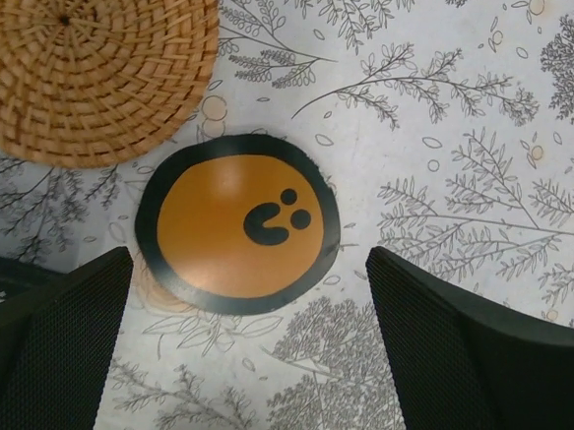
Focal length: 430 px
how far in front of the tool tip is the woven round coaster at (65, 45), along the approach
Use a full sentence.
Projected onto the approach axis, the distance from the fingertips to the woven round coaster at (65, 45) comes to 2.3 inches.
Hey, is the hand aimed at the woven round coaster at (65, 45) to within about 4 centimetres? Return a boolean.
False
